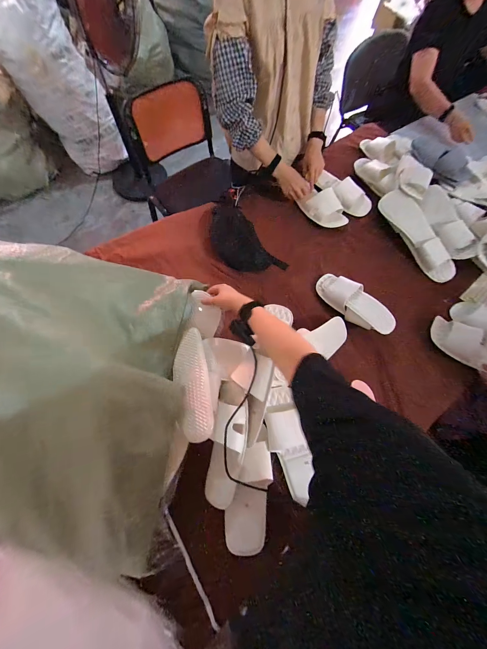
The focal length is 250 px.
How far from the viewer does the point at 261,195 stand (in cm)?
96.1

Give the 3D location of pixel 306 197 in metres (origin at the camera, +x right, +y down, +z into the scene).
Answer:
(0.226, -0.454, 0.906)

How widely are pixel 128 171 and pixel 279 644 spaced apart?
243.0 cm

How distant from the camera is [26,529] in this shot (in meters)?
0.421

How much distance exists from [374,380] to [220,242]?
2.117 ft

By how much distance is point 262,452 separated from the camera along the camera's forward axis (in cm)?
57.9

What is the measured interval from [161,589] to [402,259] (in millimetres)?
1148

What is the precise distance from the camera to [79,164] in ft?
6.019

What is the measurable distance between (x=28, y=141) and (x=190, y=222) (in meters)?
1.782

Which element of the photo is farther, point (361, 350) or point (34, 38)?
point (34, 38)

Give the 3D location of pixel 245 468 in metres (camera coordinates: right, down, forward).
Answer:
(0.005, 0.322, 0.568)

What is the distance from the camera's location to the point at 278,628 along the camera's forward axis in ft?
1.617

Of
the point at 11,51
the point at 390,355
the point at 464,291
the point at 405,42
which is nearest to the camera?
the point at 390,355

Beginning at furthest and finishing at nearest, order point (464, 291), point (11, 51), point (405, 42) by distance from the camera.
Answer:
1. point (11, 51)
2. point (405, 42)
3. point (464, 291)

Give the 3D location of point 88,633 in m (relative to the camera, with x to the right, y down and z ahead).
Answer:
(-0.288, 0.573, 0.471)

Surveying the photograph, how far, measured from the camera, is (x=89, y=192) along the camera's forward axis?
5.961 ft

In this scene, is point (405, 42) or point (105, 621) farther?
point (405, 42)

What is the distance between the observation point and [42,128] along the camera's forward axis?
5.790ft

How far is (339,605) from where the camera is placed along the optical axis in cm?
48.0

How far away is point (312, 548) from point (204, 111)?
6.022 feet

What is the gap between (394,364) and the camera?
736 millimetres

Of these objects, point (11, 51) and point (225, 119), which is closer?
point (225, 119)

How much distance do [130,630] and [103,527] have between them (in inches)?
8.76
